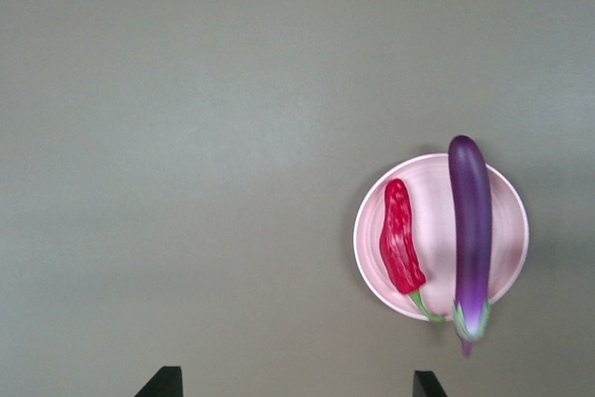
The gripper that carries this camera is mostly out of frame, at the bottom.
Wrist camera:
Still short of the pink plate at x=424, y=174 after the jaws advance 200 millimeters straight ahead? yep
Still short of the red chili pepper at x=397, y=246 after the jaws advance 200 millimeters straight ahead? yep
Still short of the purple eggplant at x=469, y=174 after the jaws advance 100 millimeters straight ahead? yep
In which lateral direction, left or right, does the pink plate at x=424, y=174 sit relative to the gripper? right
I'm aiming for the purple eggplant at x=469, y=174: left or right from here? right
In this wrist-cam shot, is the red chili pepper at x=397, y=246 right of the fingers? yep
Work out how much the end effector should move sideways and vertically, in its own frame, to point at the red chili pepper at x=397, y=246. 95 millimeters to the right, 35 millimeters up
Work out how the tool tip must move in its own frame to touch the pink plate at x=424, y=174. 129 millimeters to the right, 119 millimeters up, 308 millimeters forward
